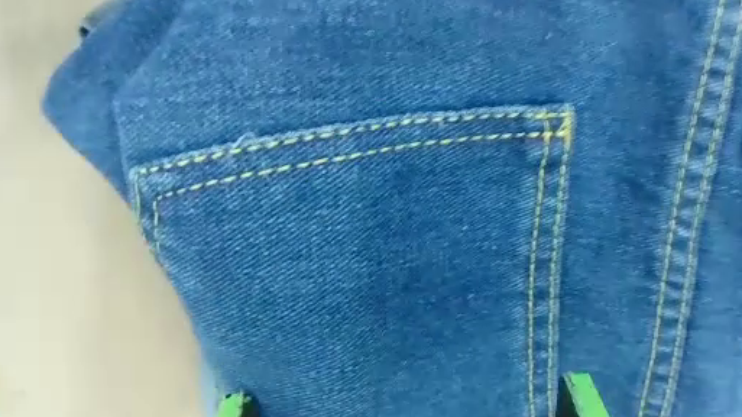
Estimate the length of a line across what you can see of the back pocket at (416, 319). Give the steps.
True size ≈ 10.0 cm
Edges: (203, 350), (557, 299)
Size in pixels = √((557 − 203)² + (350 − 299)²) = 358 px
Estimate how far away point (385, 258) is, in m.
0.13
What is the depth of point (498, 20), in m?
0.11
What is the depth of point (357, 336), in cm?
13.2
